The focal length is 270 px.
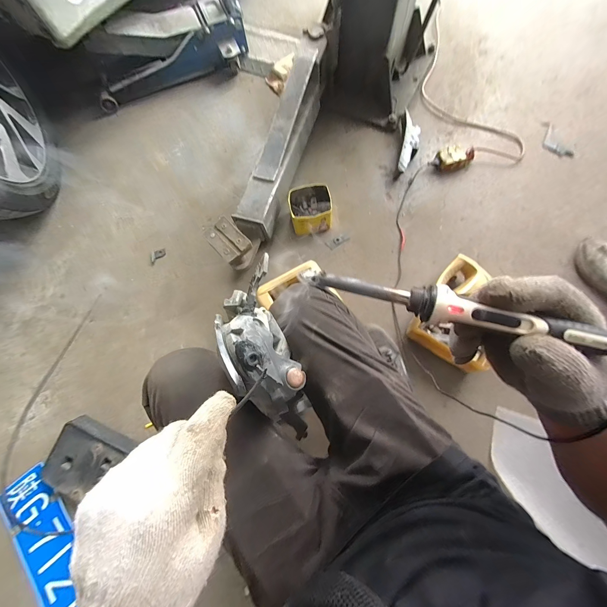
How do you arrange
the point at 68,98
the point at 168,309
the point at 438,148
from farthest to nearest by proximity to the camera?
the point at 68,98 → the point at 438,148 → the point at 168,309

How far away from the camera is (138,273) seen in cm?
90.2

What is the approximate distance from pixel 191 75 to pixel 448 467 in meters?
1.628

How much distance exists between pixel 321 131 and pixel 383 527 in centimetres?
122.6

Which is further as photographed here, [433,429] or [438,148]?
[438,148]

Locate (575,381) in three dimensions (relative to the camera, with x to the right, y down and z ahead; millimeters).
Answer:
(177, 51, 173)

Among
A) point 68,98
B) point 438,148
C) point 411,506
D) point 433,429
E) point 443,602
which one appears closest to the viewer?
point 443,602

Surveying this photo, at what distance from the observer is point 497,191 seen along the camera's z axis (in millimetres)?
930

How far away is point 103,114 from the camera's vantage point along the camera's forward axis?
1.158 meters

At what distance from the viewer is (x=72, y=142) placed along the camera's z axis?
1.102 metres

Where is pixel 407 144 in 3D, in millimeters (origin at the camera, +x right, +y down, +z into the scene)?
(371, -567, 951)

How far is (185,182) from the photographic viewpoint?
999 millimetres

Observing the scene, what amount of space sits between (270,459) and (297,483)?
52 millimetres

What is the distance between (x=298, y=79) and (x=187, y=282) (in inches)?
29.85

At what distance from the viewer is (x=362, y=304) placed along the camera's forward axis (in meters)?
0.819

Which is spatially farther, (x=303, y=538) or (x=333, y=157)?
(x=333, y=157)

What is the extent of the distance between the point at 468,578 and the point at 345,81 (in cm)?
134.0

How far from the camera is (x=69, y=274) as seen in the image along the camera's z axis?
3.004 feet

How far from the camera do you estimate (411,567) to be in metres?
0.256

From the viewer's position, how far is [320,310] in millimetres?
402

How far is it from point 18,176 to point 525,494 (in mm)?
1711

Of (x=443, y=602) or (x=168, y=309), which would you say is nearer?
(x=443, y=602)

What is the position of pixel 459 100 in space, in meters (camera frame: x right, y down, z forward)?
(0.640, -0.832, 1.091)
